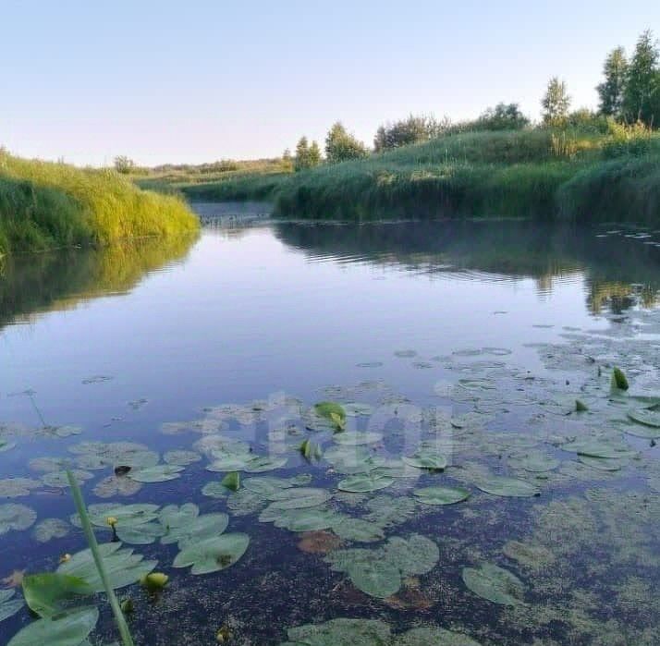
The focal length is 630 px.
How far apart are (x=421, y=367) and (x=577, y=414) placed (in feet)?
2.62

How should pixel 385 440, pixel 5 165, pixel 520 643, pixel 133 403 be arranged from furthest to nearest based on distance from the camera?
1. pixel 5 165
2. pixel 133 403
3. pixel 385 440
4. pixel 520 643

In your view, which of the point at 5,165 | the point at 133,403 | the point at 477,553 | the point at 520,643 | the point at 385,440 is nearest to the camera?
the point at 520,643

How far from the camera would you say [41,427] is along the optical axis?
2.31 meters

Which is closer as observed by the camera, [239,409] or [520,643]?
[520,643]

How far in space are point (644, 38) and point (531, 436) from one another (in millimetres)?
21354

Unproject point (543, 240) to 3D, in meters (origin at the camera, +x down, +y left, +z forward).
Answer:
(-1.05, -2.72, 8.11)

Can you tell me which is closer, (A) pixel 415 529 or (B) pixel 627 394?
(A) pixel 415 529

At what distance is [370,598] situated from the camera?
50.5 inches

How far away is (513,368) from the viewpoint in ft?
8.91

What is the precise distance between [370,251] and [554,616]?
7.07 m

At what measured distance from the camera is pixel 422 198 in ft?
45.2

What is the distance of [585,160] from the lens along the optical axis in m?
12.9

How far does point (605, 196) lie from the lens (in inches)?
392

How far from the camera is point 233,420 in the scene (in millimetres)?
2277

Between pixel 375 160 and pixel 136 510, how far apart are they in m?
18.6

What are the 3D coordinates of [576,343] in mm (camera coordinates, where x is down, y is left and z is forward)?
(99, -1201, 3094)

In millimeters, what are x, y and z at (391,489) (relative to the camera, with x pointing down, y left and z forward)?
(450, -166, 1716)

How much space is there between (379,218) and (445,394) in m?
12.1

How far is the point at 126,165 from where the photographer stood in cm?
3050

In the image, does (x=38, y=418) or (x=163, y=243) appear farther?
(x=163, y=243)

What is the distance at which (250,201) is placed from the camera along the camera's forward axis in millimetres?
29672

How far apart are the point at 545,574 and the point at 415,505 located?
0.38 meters
